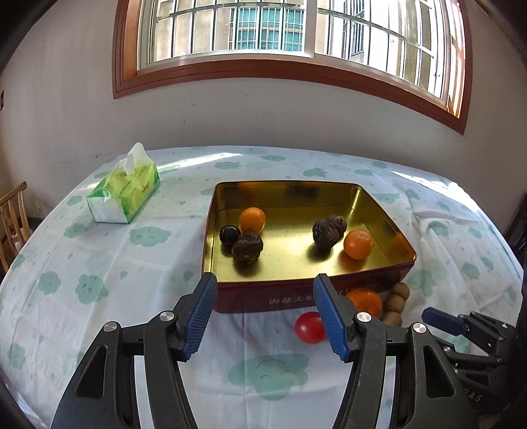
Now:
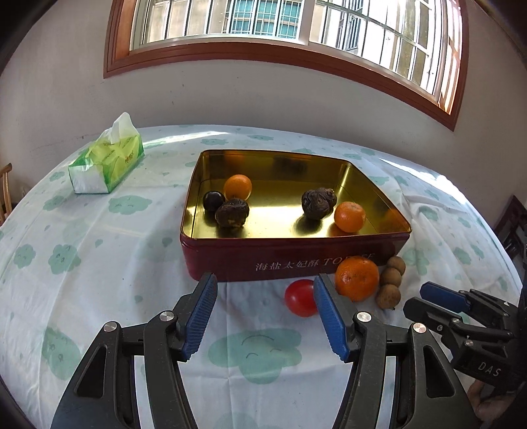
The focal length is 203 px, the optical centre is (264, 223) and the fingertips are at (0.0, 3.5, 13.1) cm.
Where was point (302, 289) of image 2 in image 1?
[311, 320]
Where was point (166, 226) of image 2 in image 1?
[187, 260]
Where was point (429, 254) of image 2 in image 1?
[436, 274]
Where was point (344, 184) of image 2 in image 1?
[354, 207]
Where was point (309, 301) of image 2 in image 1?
[316, 330]
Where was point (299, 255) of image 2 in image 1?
[309, 288]
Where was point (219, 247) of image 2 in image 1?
[236, 282]
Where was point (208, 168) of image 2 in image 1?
[223, 198]
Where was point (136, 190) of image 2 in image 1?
[155, 220]
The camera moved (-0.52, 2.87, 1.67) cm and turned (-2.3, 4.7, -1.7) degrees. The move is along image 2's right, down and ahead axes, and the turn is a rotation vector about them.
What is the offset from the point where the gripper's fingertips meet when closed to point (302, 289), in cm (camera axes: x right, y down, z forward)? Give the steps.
Match in image 1: (311, 320)
Lens distortion: too large to triangulate
Estimated depth: about 14.5 cm
Right of the camera: about 2.8 cm
Down from the camera: about 4.9 cm
From the fingertips = (right, down, depth) - fingertips = (2.8, 4.9, 14.5) - (0.0, 3.5, 13.1) = (2.8, 1.4, 1.4) cm
Between the fingers? maybe
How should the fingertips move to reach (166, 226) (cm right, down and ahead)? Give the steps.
Match in image 1: (187, 260)
Lens distortion: too large to triangulate
Estimated depth: about 21.0 cm
Right of the camera: about -11.0 cm
Down from the camera: about 0.3 cm
From the fingertips = (right, down, depth) - fingertips = (-11.0, 0.3, 21.0) - (0.0, 3.5, 13.1) = (-11.0, -3.2, 7.9) cm
Between the fingers? no
